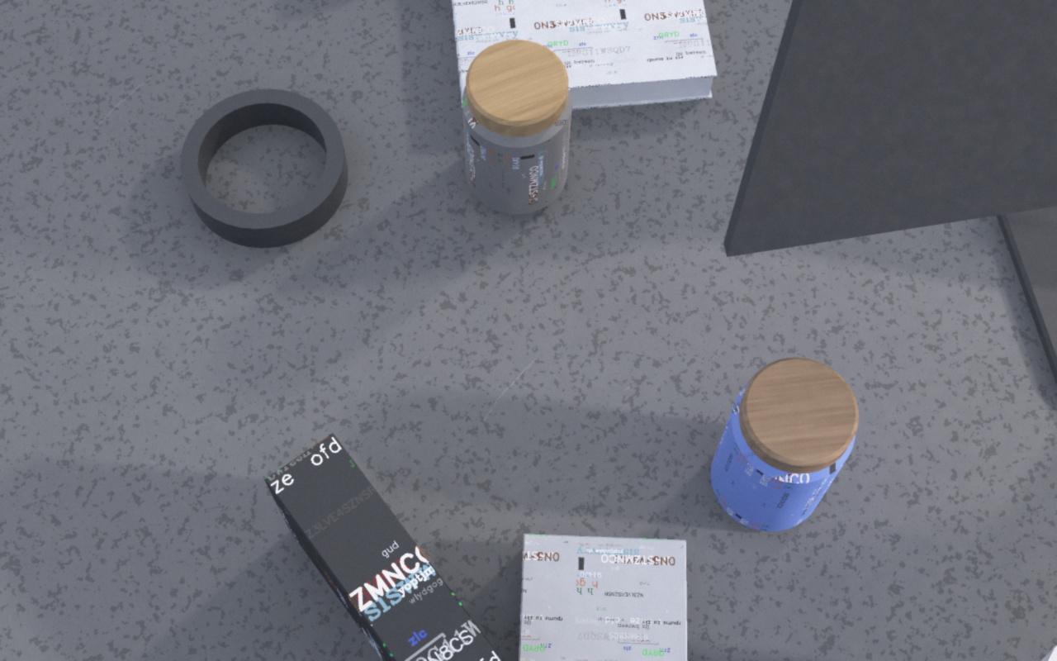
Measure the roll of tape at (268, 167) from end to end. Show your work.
Real size ≈ 9.4 cm
Opposite edges: (185, 185), (343, 151)
Size in pixels = √((343 − 185)² + (185 − 151)²) = 162 px
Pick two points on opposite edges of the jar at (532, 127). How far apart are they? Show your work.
Real size ≈ 5.9 cm
Opposite edges: (463, 127), (570, 127)
Size in pixels = 570 − 463 = 107 px
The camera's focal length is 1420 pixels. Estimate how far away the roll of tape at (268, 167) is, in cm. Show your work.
Depth = focal length × real size ÷ size in pixels = 1420 × 9.4 ÷ 162 = 82.4 cm
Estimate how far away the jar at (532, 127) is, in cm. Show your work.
Depth = focal length × real size ÷ size in pixels = 1420 × 5.9 ÷ 107 = 78.3 cm
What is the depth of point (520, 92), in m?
0.770
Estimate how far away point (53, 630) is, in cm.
74.8
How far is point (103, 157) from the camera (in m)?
0.868
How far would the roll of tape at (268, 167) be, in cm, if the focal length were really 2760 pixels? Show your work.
Depth = focal length × real size ÷ size in pixels = 2760 × 9.4 ÷ 162 = 160.1 cm
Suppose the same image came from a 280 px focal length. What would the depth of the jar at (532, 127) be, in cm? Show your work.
Depth = focal length × real size ÷ size in pixels = 280 × 5.9 ÷ 107 = 15.4 cm
